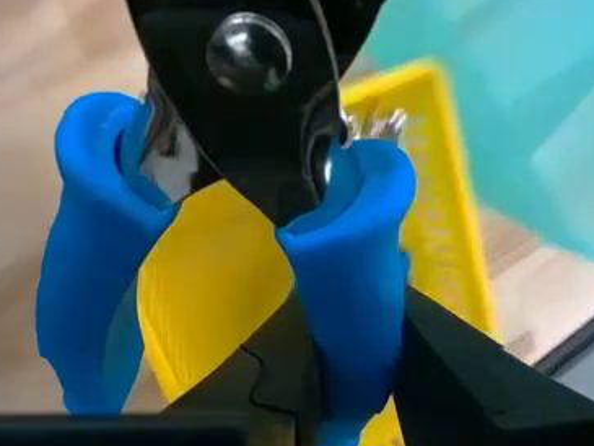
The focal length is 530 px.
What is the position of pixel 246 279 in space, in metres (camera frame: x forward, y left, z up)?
(0.212, 0.020, -0.022)

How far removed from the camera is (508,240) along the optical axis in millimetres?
265

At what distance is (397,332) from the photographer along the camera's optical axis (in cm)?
8.2

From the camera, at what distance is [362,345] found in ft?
0.26

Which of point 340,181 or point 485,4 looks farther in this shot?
point 485,4

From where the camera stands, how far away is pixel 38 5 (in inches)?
6.60

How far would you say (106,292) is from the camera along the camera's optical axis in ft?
0.26

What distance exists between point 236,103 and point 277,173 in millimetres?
10

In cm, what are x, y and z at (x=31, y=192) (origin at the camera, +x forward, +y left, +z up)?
(18.2, 9.1, 1.0)

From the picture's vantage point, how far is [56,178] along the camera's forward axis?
7.21 inches

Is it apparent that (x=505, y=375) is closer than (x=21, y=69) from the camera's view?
Yes

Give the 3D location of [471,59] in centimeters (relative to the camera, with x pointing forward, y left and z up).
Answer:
(22.9, -7.7, 7.2)

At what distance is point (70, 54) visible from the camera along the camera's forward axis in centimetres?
17.5

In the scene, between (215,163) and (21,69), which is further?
(21,69)

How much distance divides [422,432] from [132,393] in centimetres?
16.1

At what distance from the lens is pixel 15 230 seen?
0.18 metres

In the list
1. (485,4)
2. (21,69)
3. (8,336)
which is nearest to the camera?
(21,69)

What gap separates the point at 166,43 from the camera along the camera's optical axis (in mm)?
57

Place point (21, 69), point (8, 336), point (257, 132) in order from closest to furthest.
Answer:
point (257, 132), point (21, 69), point (8, 336)

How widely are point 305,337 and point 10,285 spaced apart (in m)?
0.15

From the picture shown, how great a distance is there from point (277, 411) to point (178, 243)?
144mm

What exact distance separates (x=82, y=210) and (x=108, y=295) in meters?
0.02
